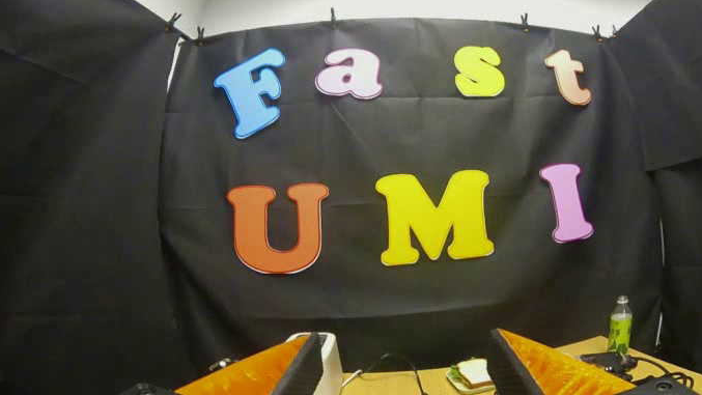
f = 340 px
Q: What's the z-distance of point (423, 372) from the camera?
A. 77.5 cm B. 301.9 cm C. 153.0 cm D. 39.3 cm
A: A. 77.5 cm
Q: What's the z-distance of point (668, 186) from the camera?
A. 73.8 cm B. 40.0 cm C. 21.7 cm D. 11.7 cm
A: A. 73.8 cm
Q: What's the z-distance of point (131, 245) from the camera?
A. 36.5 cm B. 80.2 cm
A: B. 80.2 cm
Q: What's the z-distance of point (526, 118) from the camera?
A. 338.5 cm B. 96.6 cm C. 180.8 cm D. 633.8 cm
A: B. 96.6 cm
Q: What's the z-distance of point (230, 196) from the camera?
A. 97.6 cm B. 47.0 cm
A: A. 97.6 cm
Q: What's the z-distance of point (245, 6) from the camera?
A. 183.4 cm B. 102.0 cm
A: A. 183.4 cm
